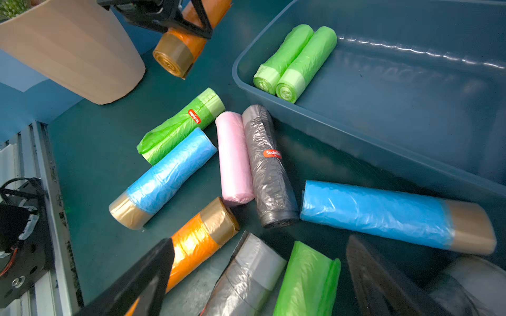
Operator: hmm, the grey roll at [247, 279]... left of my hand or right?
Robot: left
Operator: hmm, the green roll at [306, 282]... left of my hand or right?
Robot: right
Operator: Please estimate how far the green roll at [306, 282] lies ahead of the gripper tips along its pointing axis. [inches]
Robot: roughly 1.2 inches
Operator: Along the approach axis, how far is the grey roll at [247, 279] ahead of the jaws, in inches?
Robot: roughly 1.4 inches
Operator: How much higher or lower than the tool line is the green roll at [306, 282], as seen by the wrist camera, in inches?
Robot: down by 3.1 inches
